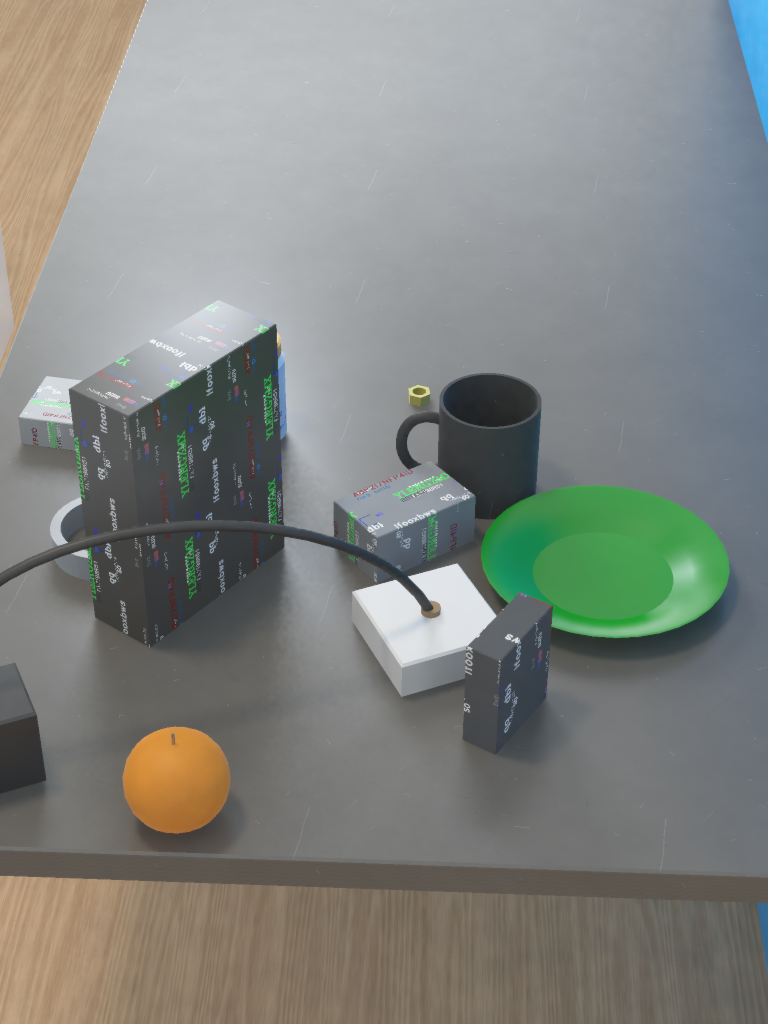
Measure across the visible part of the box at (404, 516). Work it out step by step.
True span ≈ 7.7 cm
Edges: (389, 478), (423, 562)
Span in pixels = √((423 - 389)² + (562 - 478)²) = 91 px
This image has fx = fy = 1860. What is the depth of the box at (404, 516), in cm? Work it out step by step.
Depth = focal length × true span / span in pixels = 1860 × 7.7 / 91 = 157.4 cm
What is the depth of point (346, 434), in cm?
170.7
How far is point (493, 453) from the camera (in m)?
1.562
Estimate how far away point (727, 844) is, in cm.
130.0
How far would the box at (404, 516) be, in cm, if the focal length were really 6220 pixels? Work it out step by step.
Depth = focal length × true span / span in pixels = 6220 × 7.7 / 91 = 526.3 cm
